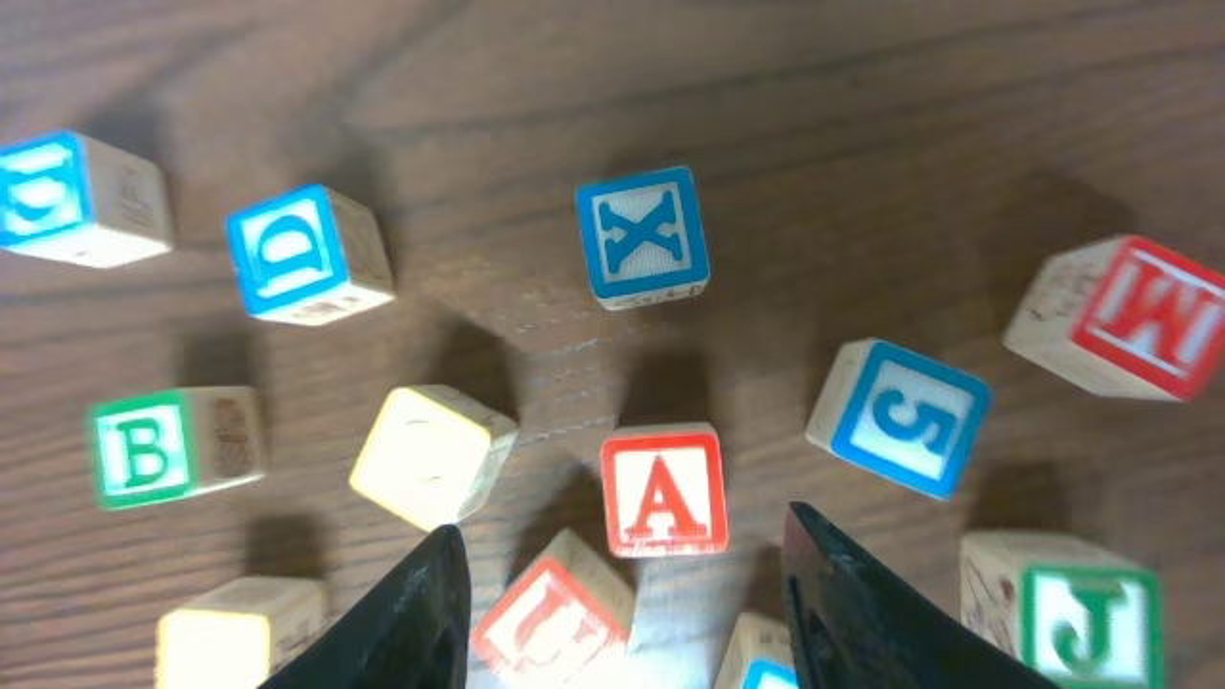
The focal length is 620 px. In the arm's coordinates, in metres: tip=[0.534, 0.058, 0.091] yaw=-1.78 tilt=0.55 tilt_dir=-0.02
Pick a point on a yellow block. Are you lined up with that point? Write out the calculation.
Yellow block: at (441, 441)
Where the gripper would land: (634, 508)
Gap right in the picture ≈ -0.050 m
Gap up in the picture ≈ 0.015 m
Picture right, in the arm's axes = (cos(yaw), sin(yaw)) = (cos(-1.78), sin(-1.78)) = (-0.208, -0.978)
Picture up, in the arm's axes = (-sin(yaw), cos(yaw)) = (0.978, -0.208)
Move = gap right · picture right + gap up · picture up = -0.050 · (-0.208, -0.978) + 0.015 · (0.978, -0.208) = (0.025, 0.046) m
Goal = tip + move = (0.534, 0.058) + (0.025, 0.046) = (0.559, 0.104) m
Length of the move = √(0.025² + 0.046²) = 0.052 m
Lined up (within 0.02 m)? 0.052 ≥ 0.02, so no
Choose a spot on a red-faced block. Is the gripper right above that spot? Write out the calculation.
Red-faced block: at (661, 462)
Where the gripper would land: (634, 508)
Gap right in the picture ≈ 0.007 m
Gap up in the picture ≈ 0.011 m
Picture right, in the arm's axes = (cos(yaw), sin(yaw)) = (cos(-1.78), sin(-1.78)) = (-0.208, -0.978)
Picture up, in the arm's axes = (-sin(yaw), cos(yaw)) = (0.978, -0.208)
Move = gap right · picture right + gap up · picture up = 0.007 · (-0.208, -0.978) + 0.011 · (0.978, -0.208) = (0.009, -0.009) m
Goal = tip + move = (0.534, 0.058) + (0.009, -0.009) = (0.543, 0.049) m
Length of the move = √(0.009² + (-0.009)²) = 0.013 m
Lined up (within 0.02 m)? 0.013 < 0.02, so yes
